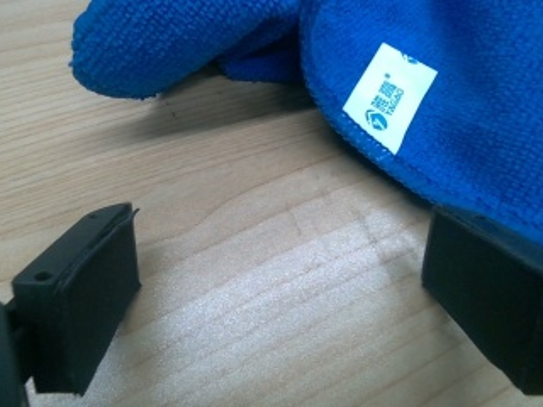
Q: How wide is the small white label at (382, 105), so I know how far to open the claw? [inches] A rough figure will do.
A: 1 in
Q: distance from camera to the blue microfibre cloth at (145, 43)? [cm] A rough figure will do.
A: 11 cm
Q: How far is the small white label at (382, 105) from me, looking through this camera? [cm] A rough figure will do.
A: 13 cm
